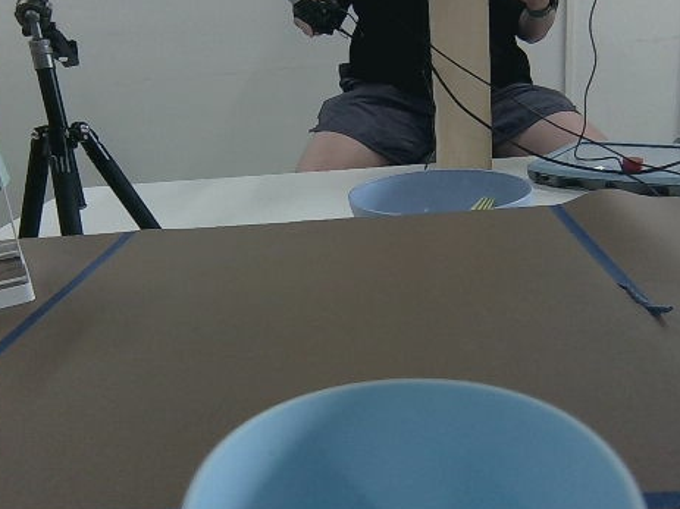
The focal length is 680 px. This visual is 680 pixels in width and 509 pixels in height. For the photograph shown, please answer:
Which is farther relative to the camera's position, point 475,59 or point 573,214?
point 475,59

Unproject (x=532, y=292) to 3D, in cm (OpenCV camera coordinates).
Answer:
(12.7, 2.5, 44.7)

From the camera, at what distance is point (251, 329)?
0.43 meters

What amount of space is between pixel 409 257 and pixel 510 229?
102 millimetres

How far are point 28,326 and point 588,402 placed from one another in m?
0.36

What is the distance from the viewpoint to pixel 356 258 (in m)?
0.54

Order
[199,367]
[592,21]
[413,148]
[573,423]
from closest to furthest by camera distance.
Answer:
1. [573,423]
2. [199,367]
3. [413,148]
4. [592,21]

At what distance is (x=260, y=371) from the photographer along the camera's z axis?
0.38m

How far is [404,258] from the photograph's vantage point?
52.8cm

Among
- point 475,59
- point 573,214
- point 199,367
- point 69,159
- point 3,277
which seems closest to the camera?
point 199,367

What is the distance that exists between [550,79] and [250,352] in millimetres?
2295

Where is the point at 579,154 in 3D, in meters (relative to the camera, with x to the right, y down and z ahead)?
(0.399, -0.167, 1.131)

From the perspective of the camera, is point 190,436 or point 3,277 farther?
point 3,277

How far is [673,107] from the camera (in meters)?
2.45

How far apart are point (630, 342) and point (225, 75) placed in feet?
7.41

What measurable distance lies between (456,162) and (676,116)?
1.65 m

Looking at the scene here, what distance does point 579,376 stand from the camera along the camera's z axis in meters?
0.34

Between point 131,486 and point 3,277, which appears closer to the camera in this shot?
point 131,486

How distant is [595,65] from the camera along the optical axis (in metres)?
2.40

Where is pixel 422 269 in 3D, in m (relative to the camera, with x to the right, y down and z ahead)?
(0.060, 0.011, 0.501)

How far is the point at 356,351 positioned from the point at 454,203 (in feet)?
1.41

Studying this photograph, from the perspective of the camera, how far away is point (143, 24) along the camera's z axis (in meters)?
2.39

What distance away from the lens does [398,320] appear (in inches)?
16.68
